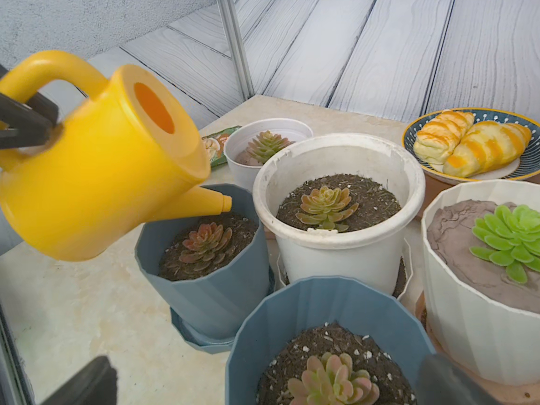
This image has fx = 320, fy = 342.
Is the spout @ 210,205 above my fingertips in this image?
yes
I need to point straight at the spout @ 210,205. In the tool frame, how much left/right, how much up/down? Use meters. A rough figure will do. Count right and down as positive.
[-0.06, 0.06]
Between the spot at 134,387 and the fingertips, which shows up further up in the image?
the fingertips
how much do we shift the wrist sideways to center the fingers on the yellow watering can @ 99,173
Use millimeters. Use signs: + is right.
-110
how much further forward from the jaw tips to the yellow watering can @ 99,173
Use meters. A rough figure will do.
0.12
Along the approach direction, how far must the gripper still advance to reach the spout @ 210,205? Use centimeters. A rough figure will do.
19
